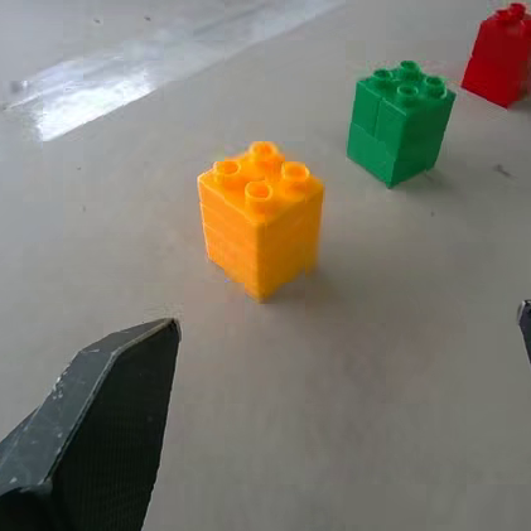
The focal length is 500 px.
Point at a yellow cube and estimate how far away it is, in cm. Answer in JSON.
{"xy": [259, 216], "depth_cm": 15.4}
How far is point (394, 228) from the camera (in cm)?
20.9
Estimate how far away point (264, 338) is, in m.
0.172
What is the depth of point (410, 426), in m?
0.153
